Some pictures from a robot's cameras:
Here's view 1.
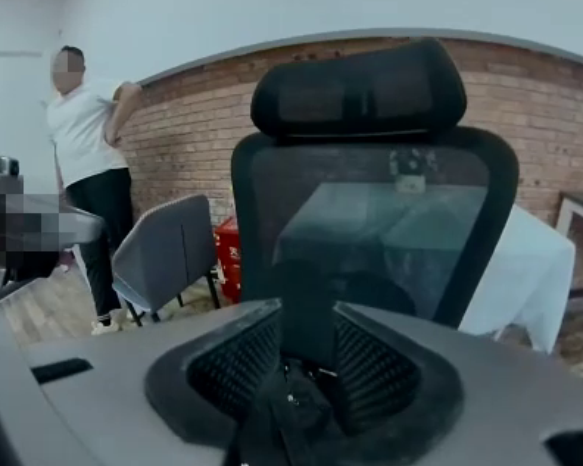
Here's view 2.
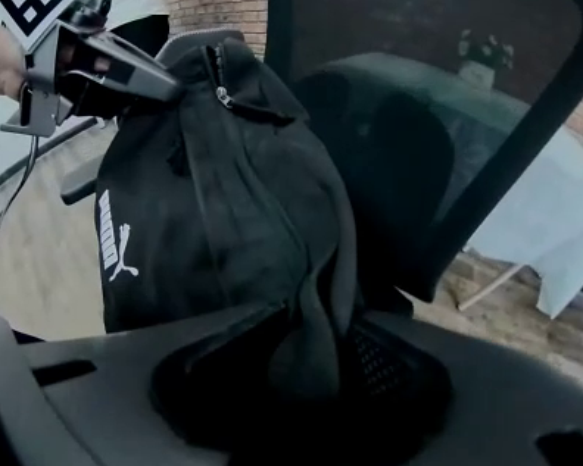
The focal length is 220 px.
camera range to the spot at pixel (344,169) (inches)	13.5
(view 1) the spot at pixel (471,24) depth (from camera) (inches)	17.8
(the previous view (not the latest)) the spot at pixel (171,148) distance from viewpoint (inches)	49.7
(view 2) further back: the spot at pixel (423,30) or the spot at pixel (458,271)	spot at pixel (458,271)
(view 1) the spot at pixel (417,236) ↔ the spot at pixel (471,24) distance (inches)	36.2
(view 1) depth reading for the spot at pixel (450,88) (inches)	8.0
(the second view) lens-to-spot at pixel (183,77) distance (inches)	7.0
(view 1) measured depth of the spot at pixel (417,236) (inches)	12.2
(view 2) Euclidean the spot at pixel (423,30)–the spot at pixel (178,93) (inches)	11.4
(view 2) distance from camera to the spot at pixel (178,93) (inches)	6.6
